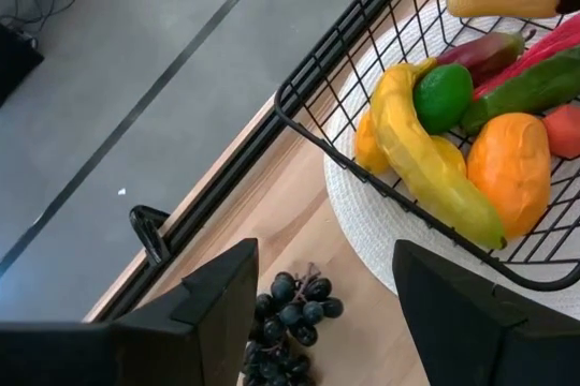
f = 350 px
**To get the yellow fruit at (509, 161) out of the picture by the shortest sideways route, do I slide it left or right?**
right

**If the next step is backing off from the yellow banana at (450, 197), which way, left or right in the camera image, should the gripper head?**
left

**Moving sideways at a steady speed, the yellow fruit at (509, 161) would exit the picture slowest by heading which way, left or right?**
left

**If the gripper must move toward the yellow banana, should it shift left or right in this view?**
right

